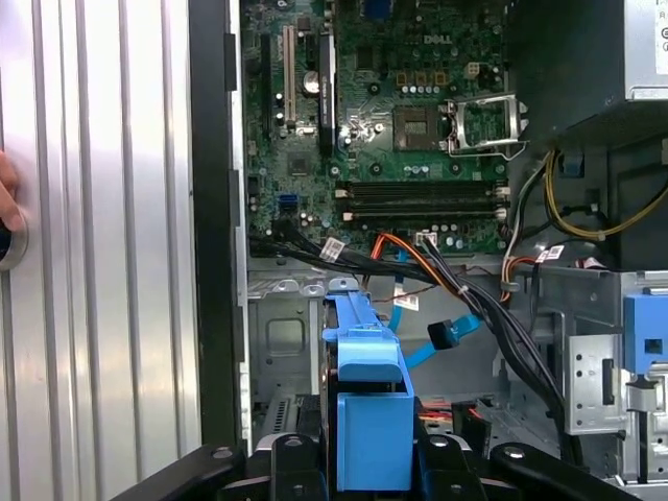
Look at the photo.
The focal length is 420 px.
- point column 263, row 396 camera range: 40 centimetres
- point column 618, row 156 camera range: 39 centimetres
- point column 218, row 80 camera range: 22 centimetres
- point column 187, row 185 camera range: 40 centimetres
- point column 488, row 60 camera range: 39 centimetres
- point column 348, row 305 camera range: 17 centimetres
